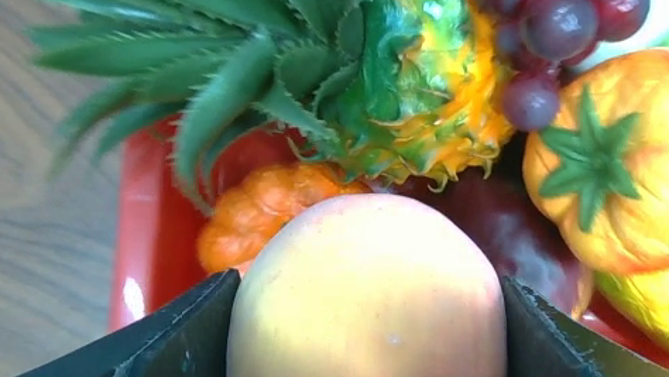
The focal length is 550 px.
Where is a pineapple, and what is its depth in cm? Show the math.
Pixel: (360, 45)
Edges: (31, 30), (492, 57)
Apparent size = √((492 − 31)² + (57 − 30)²) = 462 px
Real size ≈ 13.5 cm
Distance from the camera = focal length × real size ÷ apparent size = 550 × 13.5 ÷ 462 = 16.1 cm
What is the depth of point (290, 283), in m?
0.120
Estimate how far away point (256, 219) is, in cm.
21.2
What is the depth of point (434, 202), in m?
0.226
